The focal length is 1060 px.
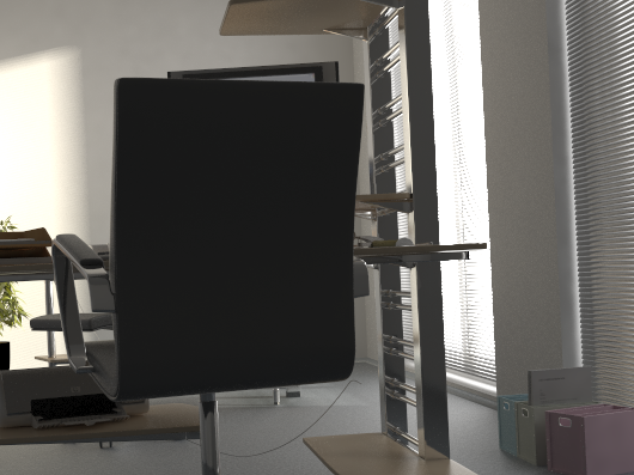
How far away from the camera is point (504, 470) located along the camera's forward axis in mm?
3461

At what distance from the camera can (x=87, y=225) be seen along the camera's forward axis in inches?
292

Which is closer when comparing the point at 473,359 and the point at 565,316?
the point at 565,316

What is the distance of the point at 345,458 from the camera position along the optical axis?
3037 millimetres

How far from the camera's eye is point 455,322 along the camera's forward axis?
577 centimetres

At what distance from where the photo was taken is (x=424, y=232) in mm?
2991

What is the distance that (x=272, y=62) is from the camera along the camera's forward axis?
7672 millimetres

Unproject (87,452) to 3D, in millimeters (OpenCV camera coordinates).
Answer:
(-912, 858, 4175)

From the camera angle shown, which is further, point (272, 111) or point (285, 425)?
point (285, 425)

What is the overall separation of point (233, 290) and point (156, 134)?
34 cm

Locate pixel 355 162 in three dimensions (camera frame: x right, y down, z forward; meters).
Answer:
(0.08, -0.15, 2.10)

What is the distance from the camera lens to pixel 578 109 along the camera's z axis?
411 cm

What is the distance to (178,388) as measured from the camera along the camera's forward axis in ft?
6.62

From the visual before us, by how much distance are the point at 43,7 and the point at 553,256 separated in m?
4.59

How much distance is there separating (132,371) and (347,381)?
454 centimetres

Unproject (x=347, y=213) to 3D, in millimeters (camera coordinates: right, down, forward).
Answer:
(60, -47, 2122)

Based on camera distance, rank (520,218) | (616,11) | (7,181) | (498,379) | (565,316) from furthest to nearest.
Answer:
(7,181) > (498,379) > (520,218) > (565,316) > (616,11)

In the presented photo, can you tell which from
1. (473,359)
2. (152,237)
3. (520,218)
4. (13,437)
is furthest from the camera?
(473,359)

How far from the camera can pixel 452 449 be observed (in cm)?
390

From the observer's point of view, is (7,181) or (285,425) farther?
(7,181)

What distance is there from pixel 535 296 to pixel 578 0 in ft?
3.92

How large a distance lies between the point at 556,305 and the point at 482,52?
137 cm

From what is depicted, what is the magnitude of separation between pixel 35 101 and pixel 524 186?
4106mm
